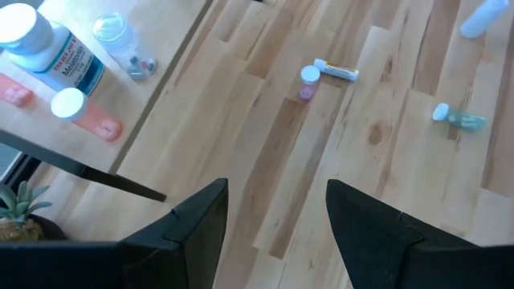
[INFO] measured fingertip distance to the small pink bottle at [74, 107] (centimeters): 18.4
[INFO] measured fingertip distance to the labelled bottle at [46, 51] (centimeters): 23.6
